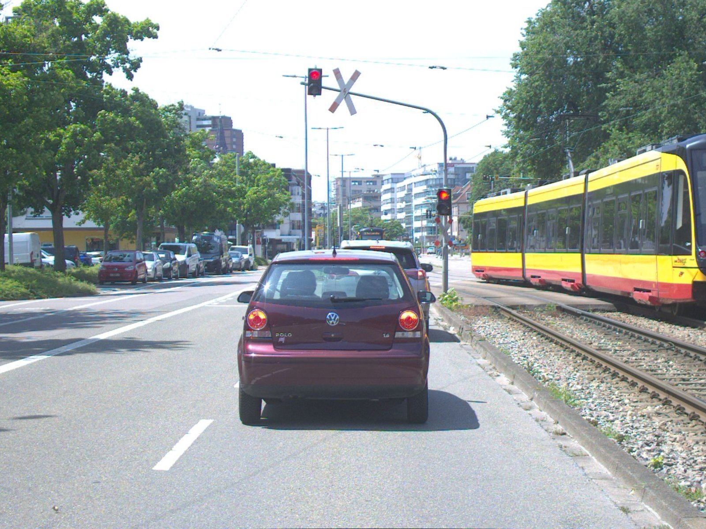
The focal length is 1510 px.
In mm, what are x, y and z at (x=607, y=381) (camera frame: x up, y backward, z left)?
(-1331, -17251, -2909)

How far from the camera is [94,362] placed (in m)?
19.4

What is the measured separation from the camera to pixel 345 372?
12108 millimetres

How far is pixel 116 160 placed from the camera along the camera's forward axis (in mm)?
61962

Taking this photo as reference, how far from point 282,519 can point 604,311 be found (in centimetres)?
2673

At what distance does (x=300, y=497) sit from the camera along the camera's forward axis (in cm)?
916

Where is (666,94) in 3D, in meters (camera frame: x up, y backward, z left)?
(8.94, -79.68, -16.57)

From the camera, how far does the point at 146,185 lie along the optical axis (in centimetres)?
7457

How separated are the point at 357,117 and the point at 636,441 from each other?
30.9 meters

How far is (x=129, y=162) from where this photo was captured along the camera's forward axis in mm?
74798

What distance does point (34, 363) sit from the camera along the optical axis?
18766 mm

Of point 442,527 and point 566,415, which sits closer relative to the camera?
point 442,527

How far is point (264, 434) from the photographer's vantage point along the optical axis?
1214cm

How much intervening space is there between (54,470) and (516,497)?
318cm

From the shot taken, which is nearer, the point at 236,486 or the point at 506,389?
the point at 236,486

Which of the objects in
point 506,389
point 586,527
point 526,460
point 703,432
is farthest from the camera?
point 506,389

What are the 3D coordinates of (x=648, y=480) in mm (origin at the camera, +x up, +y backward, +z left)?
(-1339, -9412, -1841)

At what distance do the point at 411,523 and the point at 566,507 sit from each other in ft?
3.44

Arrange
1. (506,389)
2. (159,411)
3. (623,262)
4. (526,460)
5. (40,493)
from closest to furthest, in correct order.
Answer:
1. (40,493)
2. (526,460)
3. (159,411)
4. (506,389)
5. (623,262)

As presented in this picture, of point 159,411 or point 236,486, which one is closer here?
point 236,486

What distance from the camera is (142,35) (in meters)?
61.8

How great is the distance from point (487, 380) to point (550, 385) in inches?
73.7

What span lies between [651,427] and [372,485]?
13.6 ft
